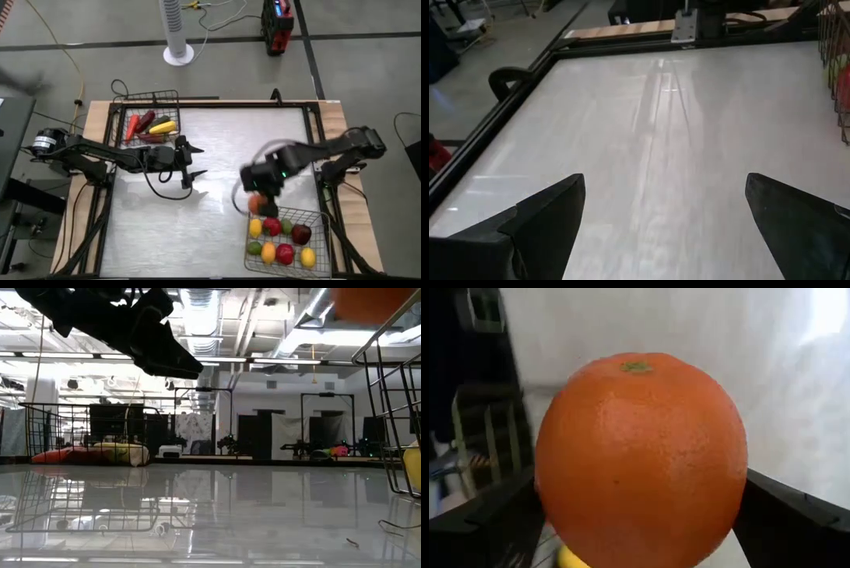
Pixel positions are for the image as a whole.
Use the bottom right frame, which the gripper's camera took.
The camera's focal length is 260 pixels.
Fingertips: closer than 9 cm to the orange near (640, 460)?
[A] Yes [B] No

A

